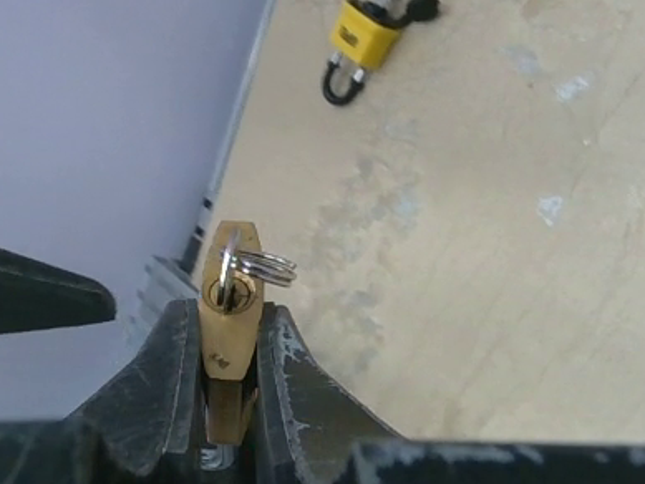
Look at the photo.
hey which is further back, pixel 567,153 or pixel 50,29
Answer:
Pixel 50,29.
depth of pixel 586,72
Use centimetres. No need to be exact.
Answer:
Approximately 41 centimetres.
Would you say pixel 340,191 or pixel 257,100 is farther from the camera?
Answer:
Pixel 257,100.
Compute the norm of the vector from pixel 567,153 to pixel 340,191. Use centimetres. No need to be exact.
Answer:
Approximately 18 centimetres.
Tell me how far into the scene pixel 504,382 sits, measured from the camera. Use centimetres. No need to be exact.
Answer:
Approximately 43 centimetres.
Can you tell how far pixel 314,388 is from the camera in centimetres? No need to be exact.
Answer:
Approximately 10 centimetres.
